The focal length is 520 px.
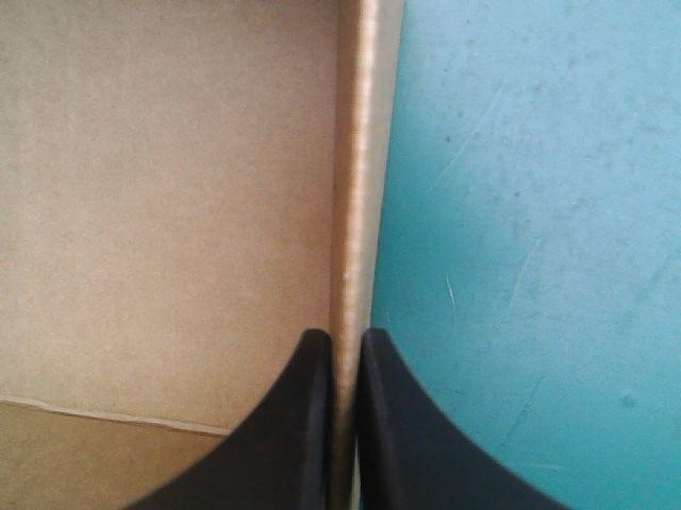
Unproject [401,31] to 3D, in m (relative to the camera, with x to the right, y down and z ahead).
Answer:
(0.022, -0.070, 0.184)

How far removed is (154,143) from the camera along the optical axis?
200 mm

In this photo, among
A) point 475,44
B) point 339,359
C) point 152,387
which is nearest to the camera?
point 339,359

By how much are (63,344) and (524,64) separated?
21.0 centimetres

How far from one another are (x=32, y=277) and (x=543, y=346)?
20.4 centimetres

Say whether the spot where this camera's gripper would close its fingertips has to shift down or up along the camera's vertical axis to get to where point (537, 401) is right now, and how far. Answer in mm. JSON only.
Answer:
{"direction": "down", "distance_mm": 33}

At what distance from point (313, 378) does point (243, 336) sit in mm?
121

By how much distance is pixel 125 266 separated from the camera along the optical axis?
21.1cm

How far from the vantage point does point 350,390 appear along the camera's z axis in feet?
0.34

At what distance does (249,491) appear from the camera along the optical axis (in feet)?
0.20

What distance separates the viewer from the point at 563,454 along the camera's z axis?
203mm

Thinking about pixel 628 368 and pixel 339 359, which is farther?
pixel 628 368

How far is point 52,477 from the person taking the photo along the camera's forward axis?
0.20 meters

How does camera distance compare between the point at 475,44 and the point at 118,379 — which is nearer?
the point at 475,44

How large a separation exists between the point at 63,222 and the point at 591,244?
7.90 inches

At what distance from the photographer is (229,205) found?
200 mm

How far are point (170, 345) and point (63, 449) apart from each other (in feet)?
0.18

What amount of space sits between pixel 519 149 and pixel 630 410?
10.6 cm

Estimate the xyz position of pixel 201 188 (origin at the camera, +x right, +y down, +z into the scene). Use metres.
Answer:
(-0.052, -0.016, 0.200)

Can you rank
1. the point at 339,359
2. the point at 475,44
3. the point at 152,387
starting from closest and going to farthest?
the point at 339,359 < the point at 475,44 < the point at 152,387

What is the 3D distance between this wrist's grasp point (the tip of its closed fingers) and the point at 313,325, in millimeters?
83

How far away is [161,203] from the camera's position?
0.668ft

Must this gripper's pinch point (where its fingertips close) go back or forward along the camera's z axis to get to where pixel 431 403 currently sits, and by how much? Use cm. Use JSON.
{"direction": "back", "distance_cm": 3.6}

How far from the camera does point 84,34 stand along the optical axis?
19.6 cm

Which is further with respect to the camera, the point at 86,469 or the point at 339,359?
the point at 86,469

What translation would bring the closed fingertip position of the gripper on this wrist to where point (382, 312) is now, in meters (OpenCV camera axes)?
(0.015, 0.000, 0.080)

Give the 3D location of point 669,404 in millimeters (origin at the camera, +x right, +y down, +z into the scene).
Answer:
(121, 64, 194)
